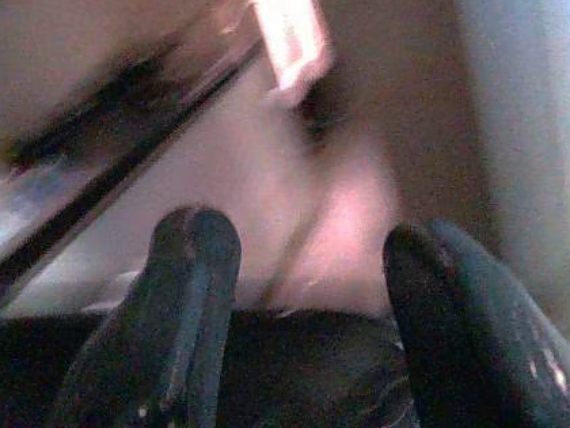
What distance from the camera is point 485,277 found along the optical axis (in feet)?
0.24

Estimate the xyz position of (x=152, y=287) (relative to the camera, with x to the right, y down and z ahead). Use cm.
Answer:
(-1.8, 1.0, 7.3)

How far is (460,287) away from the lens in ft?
0.24

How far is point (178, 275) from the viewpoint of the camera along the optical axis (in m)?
0.07

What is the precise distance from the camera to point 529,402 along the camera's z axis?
0.06m

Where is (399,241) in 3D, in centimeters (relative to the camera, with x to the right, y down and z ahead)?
(2.0, 0.5, 9.8)

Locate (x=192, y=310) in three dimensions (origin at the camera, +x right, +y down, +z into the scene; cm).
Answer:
(-1.2, 1.2, 6.9)

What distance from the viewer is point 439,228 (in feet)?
0.30

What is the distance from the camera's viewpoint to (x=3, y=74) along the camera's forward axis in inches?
31.43

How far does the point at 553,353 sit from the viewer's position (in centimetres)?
6.5

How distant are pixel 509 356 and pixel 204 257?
41 millimetres

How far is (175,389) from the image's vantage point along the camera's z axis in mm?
62

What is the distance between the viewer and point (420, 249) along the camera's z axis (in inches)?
3.47

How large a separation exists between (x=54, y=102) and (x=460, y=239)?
2.831ft
